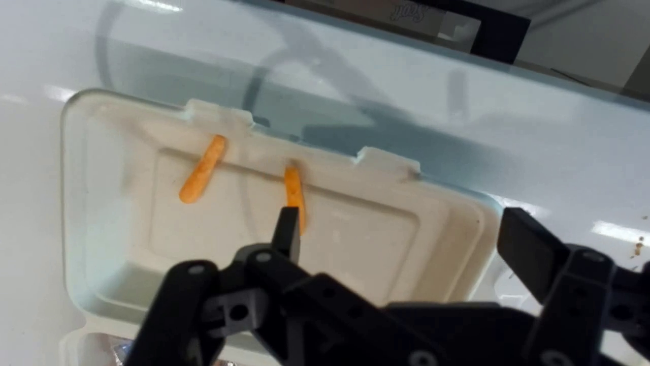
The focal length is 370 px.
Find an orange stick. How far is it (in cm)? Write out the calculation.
Pixel: (195, 184)
Edge pixels: (184, 202), (224, 137)
Apparent size = √((224 - 184)² + (202 - 137)²) = 76 px
Physical size ≈ 4.5 cm
Depth = focal length · physical size / apparent size = 370 · 4.5 / 76 = 21.9 cm
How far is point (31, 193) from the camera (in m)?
0.237
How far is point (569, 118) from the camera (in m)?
0.195
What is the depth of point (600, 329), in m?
0.080
